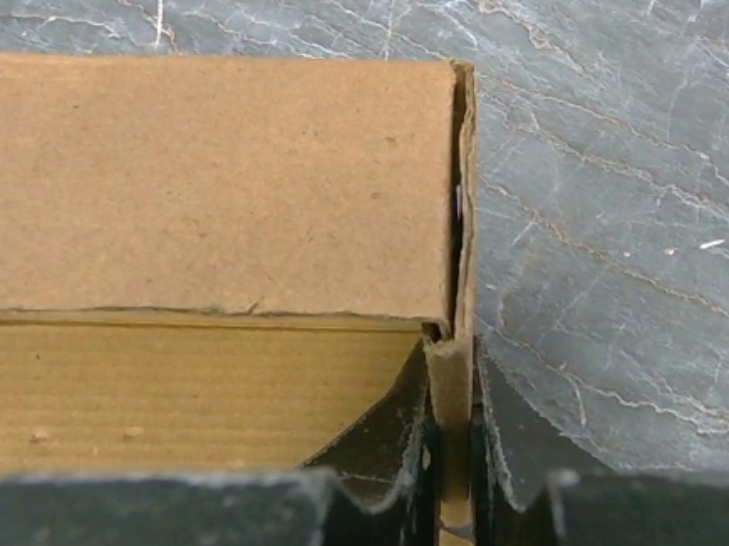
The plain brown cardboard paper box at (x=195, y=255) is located 78mm from the end effector's fingertips.
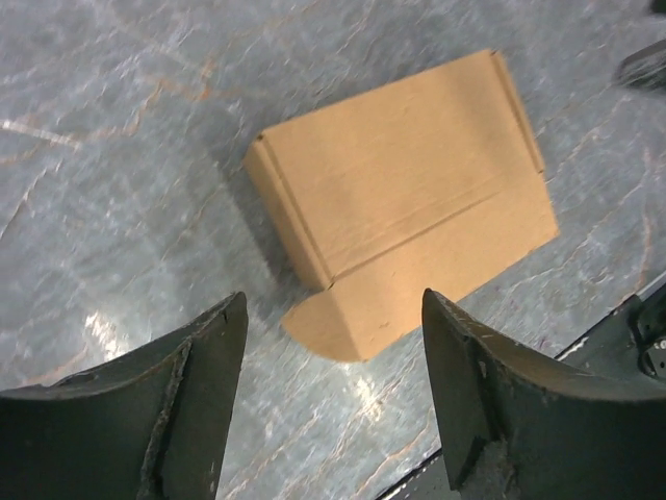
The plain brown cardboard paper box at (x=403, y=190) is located 117mm from the end effector's fingertips.
